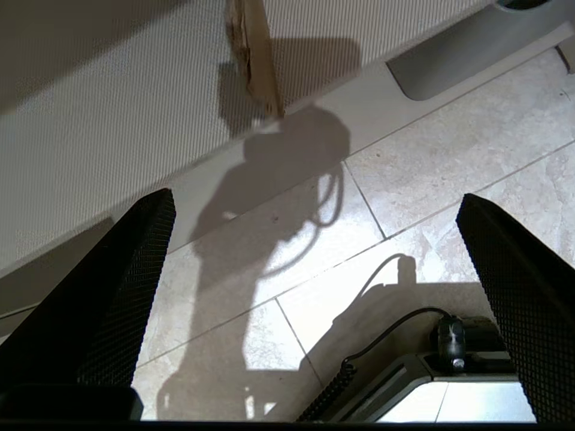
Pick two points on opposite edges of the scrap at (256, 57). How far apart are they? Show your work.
Actual span ≈ 1.6 cm
Edge pixels: (235, 62), (272, 55)
Apparent span = √((272 − 235)² + (62 − 55)²) = 38 px
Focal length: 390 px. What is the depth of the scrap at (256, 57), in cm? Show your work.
Depth = focal length × actual span ÷ apparent span = 390 × 1.6 ÷ 38 = 16.4 cm
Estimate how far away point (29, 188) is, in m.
0.176
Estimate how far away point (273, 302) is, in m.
0.588
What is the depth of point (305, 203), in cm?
58.0
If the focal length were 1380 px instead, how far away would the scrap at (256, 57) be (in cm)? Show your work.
Depth = focal length × actual span ÷ apparent span = 1380 × 1.6 ÷ 38 = 58.1 cm
